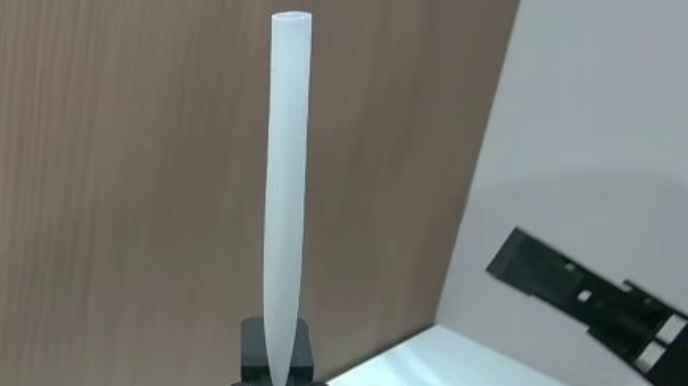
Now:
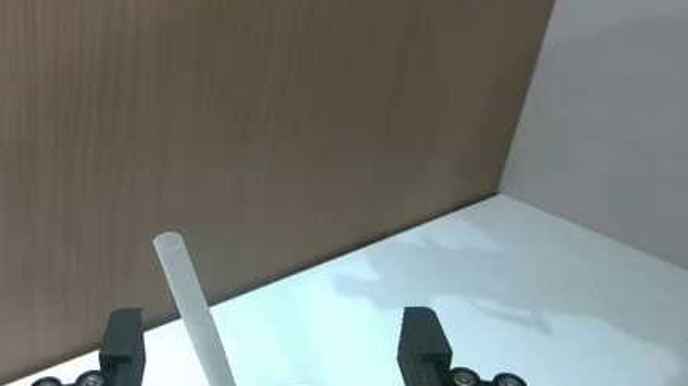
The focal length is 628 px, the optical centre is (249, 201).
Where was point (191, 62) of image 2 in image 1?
[144, 240]
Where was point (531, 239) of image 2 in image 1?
[468, 375]
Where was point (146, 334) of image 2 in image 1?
out of view
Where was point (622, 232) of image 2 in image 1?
[551, 366]
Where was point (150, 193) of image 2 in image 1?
[98, 366]
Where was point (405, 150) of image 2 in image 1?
[347, 295]
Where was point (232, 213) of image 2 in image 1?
[179, 375]
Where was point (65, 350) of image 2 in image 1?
out of view
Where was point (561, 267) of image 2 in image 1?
out of view
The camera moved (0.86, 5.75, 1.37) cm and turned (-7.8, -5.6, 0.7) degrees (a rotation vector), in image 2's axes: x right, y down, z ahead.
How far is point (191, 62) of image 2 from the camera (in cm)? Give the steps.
Match in image 1: (144, 240)
Lens distortion: small
Without the rotation = (144, 240) rotated by (7.8, 5.6, -0.7) degrees = (206, 155)
Disparity in y = 155 − 62 = 93 px
Pixels from centre = 155 − 201 = -46 px
Depth = (focal length × move down − pixels from centre × move ahead) ÷ disparity = (628 × 5.75 − (-46) × 1.37) ÷ 93 = (3611 − (-63.02)) ÷ 93 = 3674.02 ÷ 93 = 39.5 cm
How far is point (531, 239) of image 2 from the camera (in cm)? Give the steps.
Match in image 1: (468, 375)
Lens distortion: small
Without the rotation = (468, 375) rotated by (7.8, 5.6, -0.7) degrees = (534, 288)
Disparity in y = 288 − 239 = 49 px
Pixels from centre = 288 − 201 = 87 px
Depth = (focal length × move down − pixels from centre × move ahead) ÷ disparity = (628 × 5.75 − 87 × 1.37) ÷ 49 = (3611 − 119.19) ÷ 49 = 3491.81 ÷ 49 = 71.3 cm
